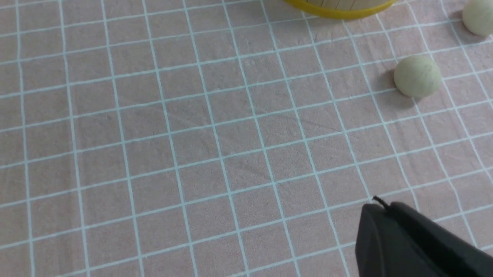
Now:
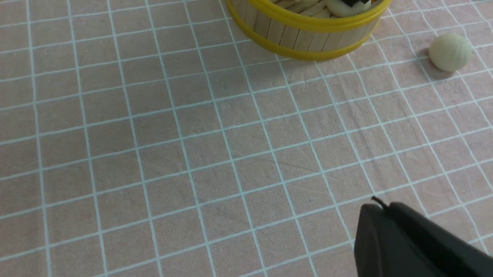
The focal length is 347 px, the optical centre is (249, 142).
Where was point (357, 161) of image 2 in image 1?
[381, 122]
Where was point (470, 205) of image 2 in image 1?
[492, 170]
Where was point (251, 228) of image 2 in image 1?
[272, 182]
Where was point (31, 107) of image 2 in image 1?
[61, 57]
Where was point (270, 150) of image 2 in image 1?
[293, 108]
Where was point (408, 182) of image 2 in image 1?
[431, 145]
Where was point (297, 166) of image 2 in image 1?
[319, 124]
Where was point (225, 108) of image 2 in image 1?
[249, 65]
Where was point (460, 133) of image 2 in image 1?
[488, 98]
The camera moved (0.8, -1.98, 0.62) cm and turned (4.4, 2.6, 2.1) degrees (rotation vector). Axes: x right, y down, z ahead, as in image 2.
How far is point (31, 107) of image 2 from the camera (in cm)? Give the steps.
In image 1: (61, 57)
Lens distortion: small
Without the rotation = (61, 57) rotated by (-4.4, -2.6, -2.1) degrees = (41, 90)
Parallax in y = 90 - 107 = -17 px
Pixels from centre = 90 - 142 = -52 px
Depth = (focal length * move down - pixels from centre * move ahead) / parallax = (347 * (-1.98) - (-52) * 0.62) / (-17) = (-687.06 - (-32.24)) / (-17) = -654.82 / (-17) = 38.5 cm
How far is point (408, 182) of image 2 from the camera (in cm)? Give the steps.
In image 1: (431, 145)
Lens distortion: small
Without the rotation = (431, 145) rotated by (-4.4, -2.6, -2.1) degrees = (412, 165)
Parallax in y = 165 - 182 = -17 px
Pixels from centre = 165 - 142 = 23 px
Depth = (focal length * move down - pixels from centre * move ahead) / parallax = (347 * (-1.98) - 23 * 0.62) / (-17) = (-687.06 - 14.26) / (-17) = -701.32 / (-17) = 41.3 cm
